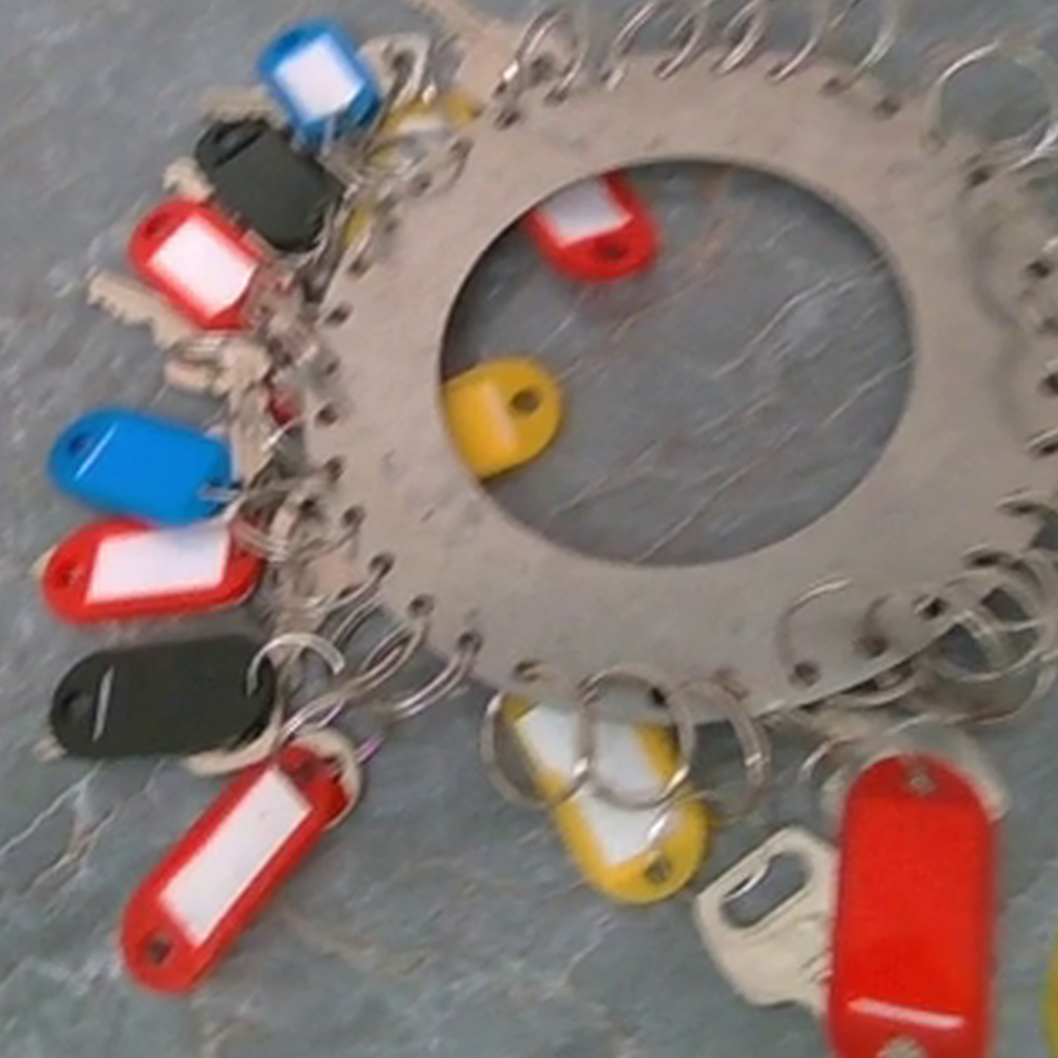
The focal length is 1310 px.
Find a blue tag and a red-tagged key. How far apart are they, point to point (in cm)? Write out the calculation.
Blue tag: at (138, 465), depth ≈ 26.9 cm
Red-tagged key: at (909, 979), depth ≈ 18.2 cm
Offset in the image plane ≈ 14.4 cm
Depth offset = 26.9 − 18.2 = 8.7 cm
Straight-line distance = √(offset in the image plane² + depth offset²) = √(14.4² + 8.7²) = 16.8 cm
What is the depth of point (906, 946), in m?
0.184
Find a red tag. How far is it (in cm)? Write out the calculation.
Location: (592, 231)
Edges: (552, 263), (641, 204)
Apparent size = √((641 − 552)² + (263 − 204)²) = 107 px
Real size ≈ 2.2 cm
Distance = focal length × real size / apparent size = 1310 × 2.2 / 107 = 26.9 cm
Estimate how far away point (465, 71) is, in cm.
29.3
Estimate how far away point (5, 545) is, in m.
0.280
